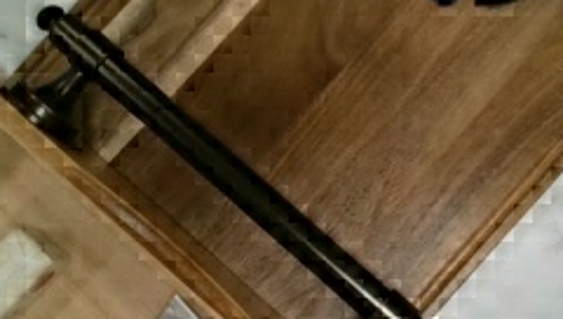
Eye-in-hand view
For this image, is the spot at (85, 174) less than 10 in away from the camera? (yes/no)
no

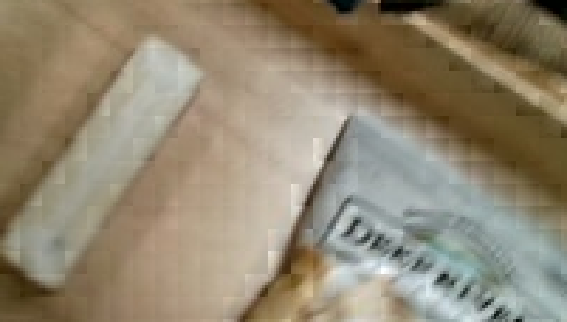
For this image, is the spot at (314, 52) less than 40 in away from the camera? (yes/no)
yes

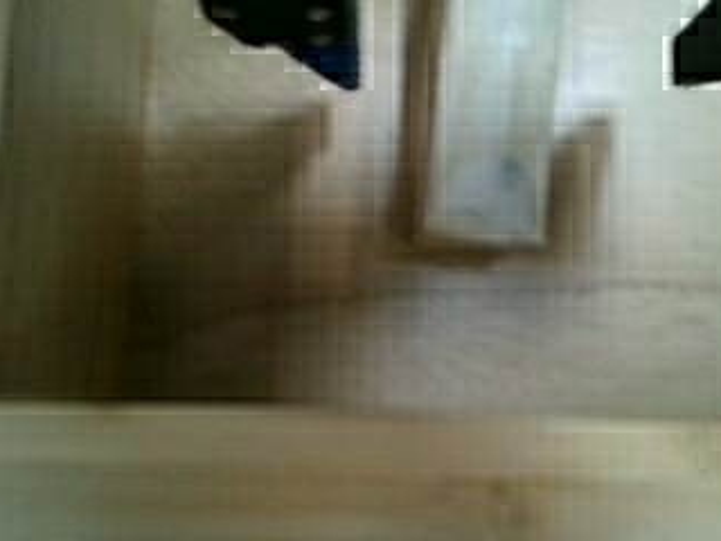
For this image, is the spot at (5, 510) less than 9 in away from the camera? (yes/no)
yes

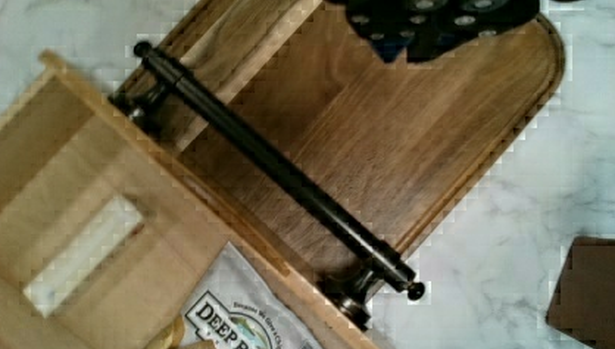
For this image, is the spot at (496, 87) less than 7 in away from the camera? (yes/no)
no

